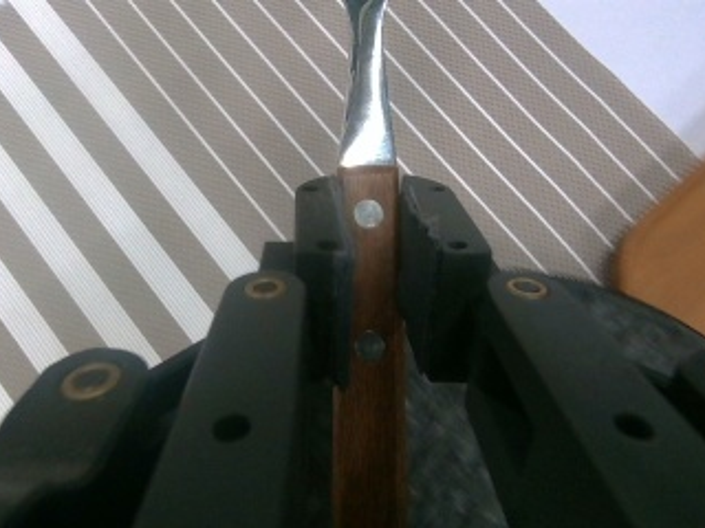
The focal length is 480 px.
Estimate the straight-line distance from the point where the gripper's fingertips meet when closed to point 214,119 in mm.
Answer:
97

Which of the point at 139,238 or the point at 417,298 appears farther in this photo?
the point at 139,238

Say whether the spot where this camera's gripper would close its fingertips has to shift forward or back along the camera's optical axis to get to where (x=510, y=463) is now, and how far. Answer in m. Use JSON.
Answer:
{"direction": "back", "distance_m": 0.035}

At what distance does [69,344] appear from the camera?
0.508 feet

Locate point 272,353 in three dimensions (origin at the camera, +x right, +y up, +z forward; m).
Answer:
(-0.011, -0.012, 0.066)

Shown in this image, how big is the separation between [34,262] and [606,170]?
20.8cm

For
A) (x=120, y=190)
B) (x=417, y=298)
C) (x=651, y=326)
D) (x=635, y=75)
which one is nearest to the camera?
(x=417, y=298)

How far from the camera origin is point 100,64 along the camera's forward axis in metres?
0.17

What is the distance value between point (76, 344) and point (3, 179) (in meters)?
0.07

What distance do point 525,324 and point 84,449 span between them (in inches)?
2.41

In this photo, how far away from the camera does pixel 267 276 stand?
0.280ft

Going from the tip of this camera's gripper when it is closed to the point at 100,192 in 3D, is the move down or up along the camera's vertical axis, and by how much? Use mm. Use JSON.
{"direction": "up", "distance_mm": 21}

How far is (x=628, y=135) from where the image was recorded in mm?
184

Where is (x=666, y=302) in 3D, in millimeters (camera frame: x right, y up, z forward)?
(109, -13, 169)

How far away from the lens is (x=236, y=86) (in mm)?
177

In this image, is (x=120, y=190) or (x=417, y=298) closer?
(x=417, y=298)

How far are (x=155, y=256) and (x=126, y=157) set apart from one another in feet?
0.13

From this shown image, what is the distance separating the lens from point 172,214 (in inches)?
6.52

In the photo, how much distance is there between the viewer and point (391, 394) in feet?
0.33

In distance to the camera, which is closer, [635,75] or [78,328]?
[78,328]

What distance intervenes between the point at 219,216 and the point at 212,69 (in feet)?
0.19

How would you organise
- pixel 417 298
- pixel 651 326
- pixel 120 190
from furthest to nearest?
1. pixel 120 190
2. pixel 651 326
3. pixel 417 298

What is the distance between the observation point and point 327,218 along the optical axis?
0.324 ft

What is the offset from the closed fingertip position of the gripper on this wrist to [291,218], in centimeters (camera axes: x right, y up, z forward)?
(-2.3, 1.1, 6.0)

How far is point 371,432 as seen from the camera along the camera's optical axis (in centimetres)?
9.9

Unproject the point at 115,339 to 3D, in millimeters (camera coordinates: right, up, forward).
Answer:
(-79, -25, 156)

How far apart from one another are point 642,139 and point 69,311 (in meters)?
0.22
